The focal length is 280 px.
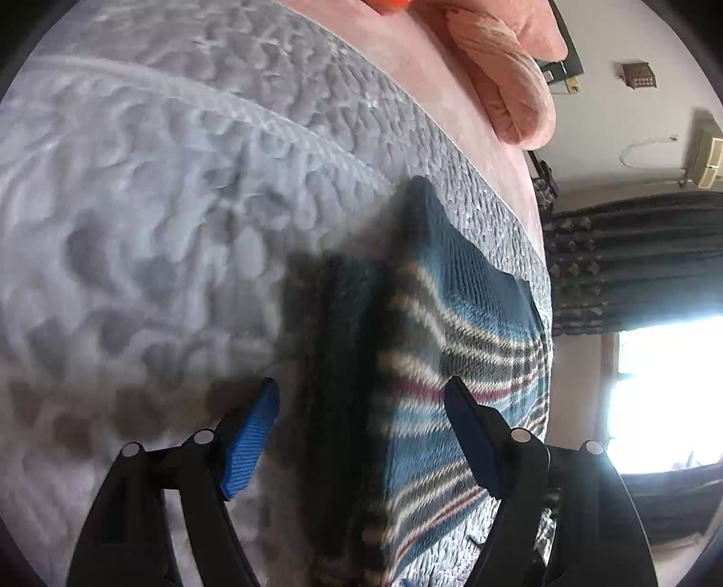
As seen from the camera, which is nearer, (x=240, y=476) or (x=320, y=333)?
(x=240, y=476)

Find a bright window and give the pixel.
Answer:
[669, 393]

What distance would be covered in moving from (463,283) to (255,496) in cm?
17.8

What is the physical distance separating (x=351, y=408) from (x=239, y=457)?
0.057 meters

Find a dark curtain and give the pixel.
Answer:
(633, 262)

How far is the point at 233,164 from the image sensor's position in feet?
0.319

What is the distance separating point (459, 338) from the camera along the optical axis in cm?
17.1

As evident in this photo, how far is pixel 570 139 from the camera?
1296mm

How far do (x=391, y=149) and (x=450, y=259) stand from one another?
3.65 inches

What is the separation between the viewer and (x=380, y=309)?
4.89 inches

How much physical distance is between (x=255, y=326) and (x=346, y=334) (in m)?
0.039

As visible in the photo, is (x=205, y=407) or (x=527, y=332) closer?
(x=205, y=407)

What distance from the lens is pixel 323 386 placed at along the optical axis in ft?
0.383

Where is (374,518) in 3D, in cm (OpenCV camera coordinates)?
(0.6, 9.6, 10.0)

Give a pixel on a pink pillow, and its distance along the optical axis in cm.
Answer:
[511, 90], 37.6 cm

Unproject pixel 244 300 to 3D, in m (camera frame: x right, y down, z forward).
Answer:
(-0.044, -0.003, 0.100)

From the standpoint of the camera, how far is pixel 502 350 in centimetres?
23.5

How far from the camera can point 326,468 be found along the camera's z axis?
0.111 m

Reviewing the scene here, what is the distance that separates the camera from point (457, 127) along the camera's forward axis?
305mm

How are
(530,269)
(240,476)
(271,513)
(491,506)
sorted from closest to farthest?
1. (240,476)
2. (271,513)
3. (491,506)
4. (530,269)
